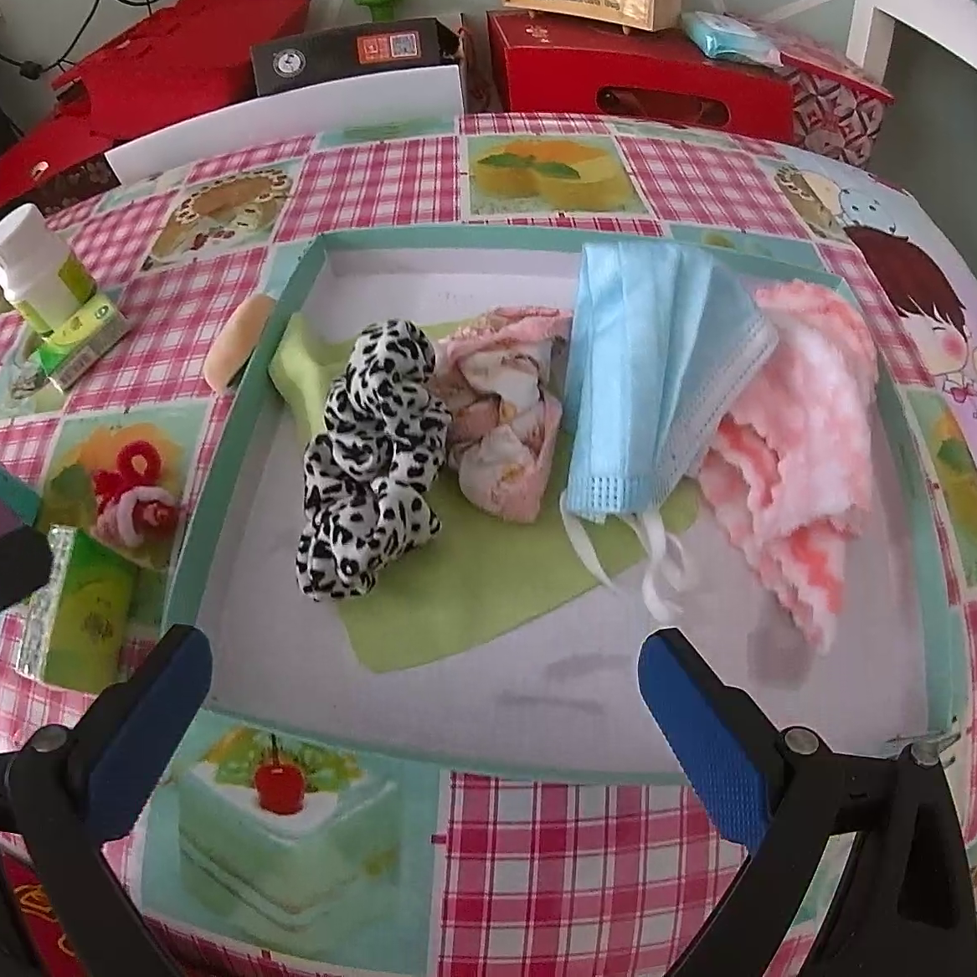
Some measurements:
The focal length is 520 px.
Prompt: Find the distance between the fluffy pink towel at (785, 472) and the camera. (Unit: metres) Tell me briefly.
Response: The distance between the lens and the fluffy pink towel at (785, 472) is 0.154 m.

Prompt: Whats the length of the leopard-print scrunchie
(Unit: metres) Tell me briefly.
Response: The estimate for the length of the leopard-print scrunchie is 0.084 m.

